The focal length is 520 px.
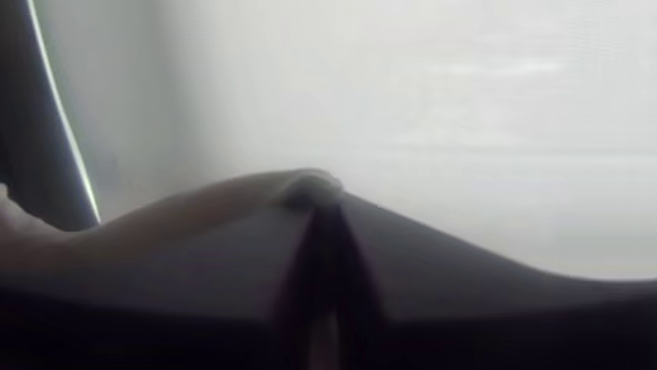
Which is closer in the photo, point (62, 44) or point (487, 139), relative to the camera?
point (487, 139)

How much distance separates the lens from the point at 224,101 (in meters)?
0.980

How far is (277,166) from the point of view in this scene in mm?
994

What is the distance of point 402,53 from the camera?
76.5cm

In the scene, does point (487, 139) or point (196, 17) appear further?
point (196, 17)

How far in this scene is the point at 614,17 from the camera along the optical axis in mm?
593

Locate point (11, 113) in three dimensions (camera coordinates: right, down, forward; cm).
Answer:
(-108.0, -19.0, 151.5)

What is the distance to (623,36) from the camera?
599 millimetres

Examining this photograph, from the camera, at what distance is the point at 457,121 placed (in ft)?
2.554

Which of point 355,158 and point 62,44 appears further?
point 62,44

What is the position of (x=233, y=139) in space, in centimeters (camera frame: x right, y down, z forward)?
(-18.8, -8.8, 101.6)

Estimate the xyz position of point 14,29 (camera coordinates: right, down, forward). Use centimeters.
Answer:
(-94.1, -41.4, 128.2)

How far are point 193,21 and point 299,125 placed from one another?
288 millimetres

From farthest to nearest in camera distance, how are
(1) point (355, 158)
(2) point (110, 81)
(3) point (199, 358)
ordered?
(2) point (110, 81)
(1) point (355, 158)
(3) point (199, 358)

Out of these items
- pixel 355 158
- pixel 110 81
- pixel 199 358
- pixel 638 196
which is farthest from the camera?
pixel 110 81

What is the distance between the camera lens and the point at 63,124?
4.384 ft

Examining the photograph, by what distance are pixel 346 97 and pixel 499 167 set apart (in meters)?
0.277

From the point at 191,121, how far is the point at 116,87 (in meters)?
0.245

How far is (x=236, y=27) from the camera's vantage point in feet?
2.908

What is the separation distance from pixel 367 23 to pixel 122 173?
819mm

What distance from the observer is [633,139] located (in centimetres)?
66.2

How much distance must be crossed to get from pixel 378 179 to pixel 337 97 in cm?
16.2

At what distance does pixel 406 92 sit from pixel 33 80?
3.730ft
